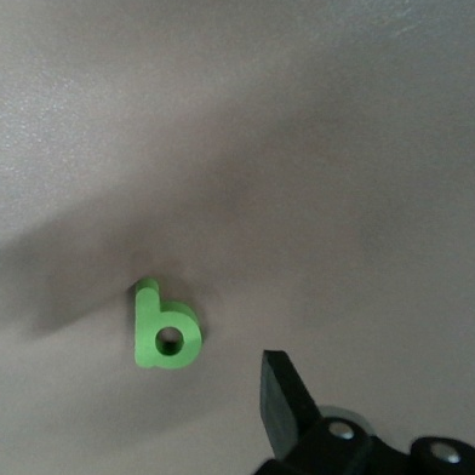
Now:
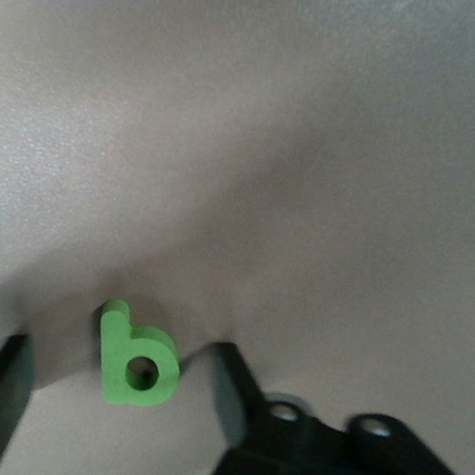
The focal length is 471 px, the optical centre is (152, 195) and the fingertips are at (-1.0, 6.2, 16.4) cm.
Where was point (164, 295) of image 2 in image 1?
[185, 266]
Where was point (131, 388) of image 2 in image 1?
[160, 353]
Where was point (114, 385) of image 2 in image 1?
[145, 352]
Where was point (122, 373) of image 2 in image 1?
[152, 341]
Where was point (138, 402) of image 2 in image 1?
[166, 366]
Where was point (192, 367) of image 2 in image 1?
[213, 333]
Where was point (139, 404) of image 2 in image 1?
[167, 367]
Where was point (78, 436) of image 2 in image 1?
[109, 391]
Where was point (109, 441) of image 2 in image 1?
[138, 398]
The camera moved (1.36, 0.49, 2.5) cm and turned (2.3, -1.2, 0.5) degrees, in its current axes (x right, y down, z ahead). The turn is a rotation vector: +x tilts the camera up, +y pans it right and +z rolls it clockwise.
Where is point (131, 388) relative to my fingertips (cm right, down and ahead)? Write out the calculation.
Match in image 1: (160, 353)
Lens distortion: small
With the camera's turn undone = (160, 353) rotated by (-2.3, 1.2, -0.5) degrees = (172, 374)
Disparity in x = 172 - 131 = 41 px
Pixels from centre = 172 - 152 = 20 px
Depth = (focal length * move right - pixels from centre * move ahead) / disparity = (471 * 1.36 - 20 * 2.5) / 41 = (640.56 - 50) / 41 = 590.56 / 41 = 14.4 cm
Right of the camera = (x - centre x) * depth / focal length = (131 - 152) * 14.4 / 471 = -0.6 cm
Down from the camera = (y - centre y) * depth / focal length = (388 - 195) * 14.4 / 471 = 5.9 cm
From the fingertips = (right, down, depth) - fingertips = (-0.6, 5.9, 14.4) - (-1.0, 6.2, 16.4) = (0.4, -0.3, -2.0) cm
Would the fingertips close on that exact spot? yes
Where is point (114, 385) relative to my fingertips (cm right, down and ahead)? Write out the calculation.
Match in image 1: (145, 352)
Lens distortion: small
With the camera's turn undone = (145, 352) rotated by (-2.3, 1.2, -0.5) degrees = (156, 373)
Disparity in x = 156 - 114 = 42 px
Pixels from centre = 156 - 152 = 4 px
Depth = (focal length * move right - pixels from centre * move ahead) / disparity = (471 * 1.36 - 4 * 2.5) / 42 = (640.56 - 10) / 42 = 630.56 / 42 = 15.0 cm
Right of the camera = (x - centre x) * depth / focal length = (114 - 152) * 15.0 / 471 = -1.2 cm
Down from the camera = (y - centre y) * depth / focal length = (385 - 195) * 15.0 / 471 = 6.1 cm
From the fingertips = (right, down, depth) - fingertips = (-1.2, 6.1, 15.0) - (-1.0, 6.2, 16.4) = (-0.2, -0.1, -1.4) cm
Would the fingertips close on that exact spot? yes
